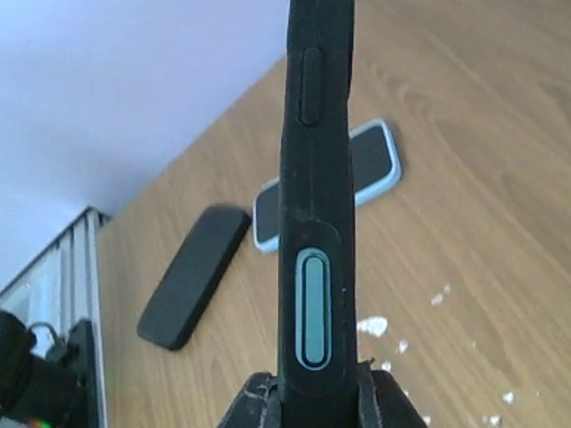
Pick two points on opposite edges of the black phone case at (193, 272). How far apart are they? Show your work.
Real size ≈ 14.9 cm
Edges: (156, 343), (230, 206)
Apparent size = √((230 - 156)² + (343 - 206)²) = 156 px
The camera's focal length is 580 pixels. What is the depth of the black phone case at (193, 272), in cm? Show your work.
Depth = focal length × real size / apparent size = 580 × 14.9 / 156 = 55.4 cm
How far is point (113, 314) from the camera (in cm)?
64.0
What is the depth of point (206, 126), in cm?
80.9
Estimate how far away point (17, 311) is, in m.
0.791
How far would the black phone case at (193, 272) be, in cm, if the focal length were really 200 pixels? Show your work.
Depth = focal length × real size / apparent size = 200 × 14.9 / 156 = 19.1 cm
